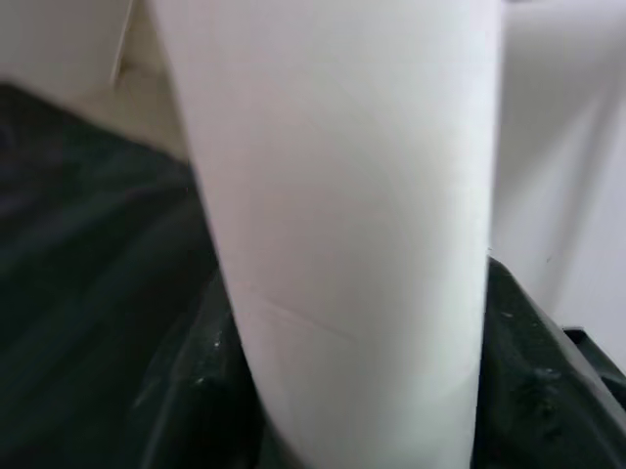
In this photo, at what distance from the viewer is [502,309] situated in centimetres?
6.5

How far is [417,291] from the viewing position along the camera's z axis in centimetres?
5.9

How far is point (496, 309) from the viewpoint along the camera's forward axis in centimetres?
6.5

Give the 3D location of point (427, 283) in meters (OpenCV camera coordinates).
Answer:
(0.017, 0.008, 0.059)

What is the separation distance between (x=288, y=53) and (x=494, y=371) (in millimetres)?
54

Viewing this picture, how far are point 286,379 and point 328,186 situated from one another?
29 millimetres

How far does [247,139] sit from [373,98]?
0.058ft

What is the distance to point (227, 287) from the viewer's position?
63mm

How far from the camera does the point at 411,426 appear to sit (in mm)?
57

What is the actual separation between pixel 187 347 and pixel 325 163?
1.41 inches

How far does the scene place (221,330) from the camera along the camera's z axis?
0.201ft

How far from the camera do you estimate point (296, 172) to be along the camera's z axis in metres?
0.05

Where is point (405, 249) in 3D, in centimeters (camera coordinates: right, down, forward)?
(1.3, 0.3, 5.7)

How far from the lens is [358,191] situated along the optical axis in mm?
53

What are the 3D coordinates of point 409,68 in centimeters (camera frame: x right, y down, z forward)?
(1.2, -2.0, 4.9)

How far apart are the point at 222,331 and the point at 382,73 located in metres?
0.04

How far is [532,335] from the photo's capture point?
0.06 metres
